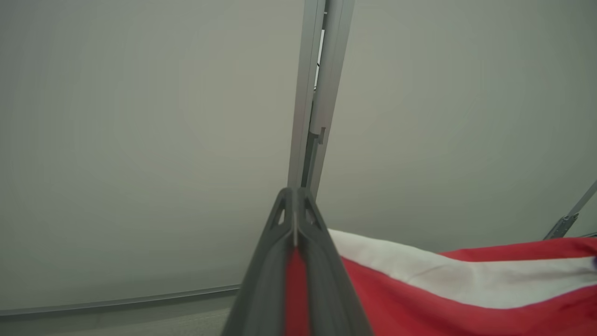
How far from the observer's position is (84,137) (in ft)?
1.113

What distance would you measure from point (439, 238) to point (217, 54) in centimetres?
80.4

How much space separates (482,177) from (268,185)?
0.620 metres

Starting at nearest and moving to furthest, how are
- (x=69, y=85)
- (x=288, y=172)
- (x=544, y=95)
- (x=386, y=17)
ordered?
(x=69, y=85) < (x=386, y=17) < (x=288, y=172) < (x=544, y=95)

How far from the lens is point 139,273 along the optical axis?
47.9 centimetres

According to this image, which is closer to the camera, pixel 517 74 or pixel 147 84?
pixel 147 84

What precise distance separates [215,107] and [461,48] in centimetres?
46.3

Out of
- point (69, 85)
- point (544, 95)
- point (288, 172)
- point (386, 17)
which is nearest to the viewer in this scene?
point (69, 85)

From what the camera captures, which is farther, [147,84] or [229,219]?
[229,219]

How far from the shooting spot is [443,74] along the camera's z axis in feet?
1.442

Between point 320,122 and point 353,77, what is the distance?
9.8 cm

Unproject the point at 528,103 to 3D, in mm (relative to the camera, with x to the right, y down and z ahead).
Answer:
(582, -188, 560)

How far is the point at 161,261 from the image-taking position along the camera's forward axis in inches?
18.83

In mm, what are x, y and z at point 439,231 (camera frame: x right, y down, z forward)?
(441, 174, 721)

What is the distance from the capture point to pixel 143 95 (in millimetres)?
340

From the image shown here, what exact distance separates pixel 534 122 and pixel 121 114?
95.3 cm

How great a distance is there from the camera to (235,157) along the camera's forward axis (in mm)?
411

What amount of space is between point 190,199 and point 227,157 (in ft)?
0.362

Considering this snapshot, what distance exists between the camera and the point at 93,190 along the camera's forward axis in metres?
0.371

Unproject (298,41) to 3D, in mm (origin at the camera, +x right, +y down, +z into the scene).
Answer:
(-3, -207, 347)

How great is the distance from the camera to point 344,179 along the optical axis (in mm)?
512

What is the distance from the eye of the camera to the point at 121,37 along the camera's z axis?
0.954ft

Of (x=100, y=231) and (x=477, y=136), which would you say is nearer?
(x=100, y=231)
